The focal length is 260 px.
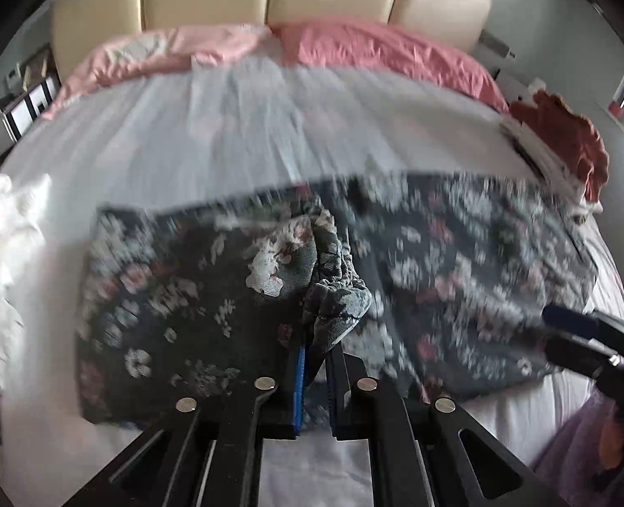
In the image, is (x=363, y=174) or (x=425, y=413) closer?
(x=425, y=413)

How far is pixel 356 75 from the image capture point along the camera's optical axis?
1.494 ft

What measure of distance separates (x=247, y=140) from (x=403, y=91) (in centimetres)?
38.7

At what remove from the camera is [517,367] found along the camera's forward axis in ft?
0.497

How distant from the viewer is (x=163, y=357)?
14.1 centimetres

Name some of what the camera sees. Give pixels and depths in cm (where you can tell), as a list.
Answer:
- white bed sheet [190, 145]: 27.0 cm
- rust-coloured cloth [562, 141]
- dark grey floral garment [460, 270]: 21.2 cm

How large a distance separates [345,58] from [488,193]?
1.549 feet

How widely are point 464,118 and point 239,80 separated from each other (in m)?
0.477

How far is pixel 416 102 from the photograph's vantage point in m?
0.423

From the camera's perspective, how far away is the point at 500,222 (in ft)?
0.854

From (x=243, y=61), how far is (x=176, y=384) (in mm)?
624

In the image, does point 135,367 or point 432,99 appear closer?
point 135,367

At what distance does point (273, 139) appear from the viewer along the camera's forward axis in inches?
11.20

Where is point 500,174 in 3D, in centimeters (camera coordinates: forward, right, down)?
(33.6, 32.2, -14.4)

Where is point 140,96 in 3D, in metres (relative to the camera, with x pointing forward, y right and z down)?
(0.348, -0.339, -0.320)

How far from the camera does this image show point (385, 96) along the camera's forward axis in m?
0.409

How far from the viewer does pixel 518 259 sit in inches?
9.01

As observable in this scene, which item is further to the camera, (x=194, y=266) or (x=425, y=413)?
(x=194, y=266)
